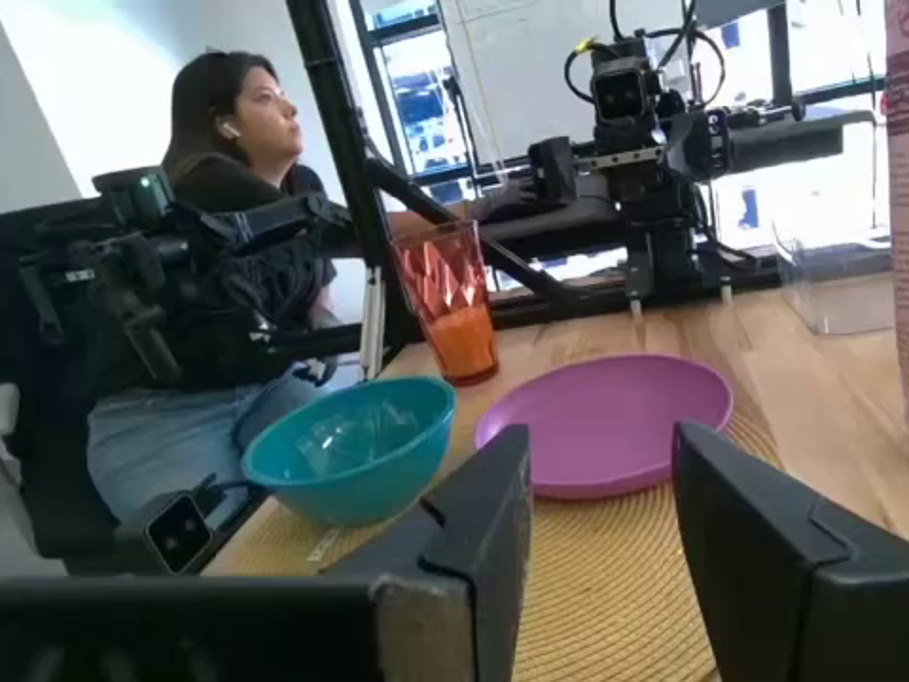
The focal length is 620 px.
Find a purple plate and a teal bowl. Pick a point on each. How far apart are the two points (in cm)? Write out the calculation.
Purple plate: pixel (599, 408), depth ~ 51.4 cm
Teal bowl: pixel (392, 419), depth ~ 50.2 cm
Offset in the image plane ~ 16.9 cm
Depth offset = 51.4 - 50.2 = 1.2 cm
Straight-line distance = sqrt(offset in the image plane**2 + depth offset**2) = sqrt(16.9**2 + 1.2**2) = 16.9 cm
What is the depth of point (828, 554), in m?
0.062
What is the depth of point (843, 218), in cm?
62.3
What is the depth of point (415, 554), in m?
0.063
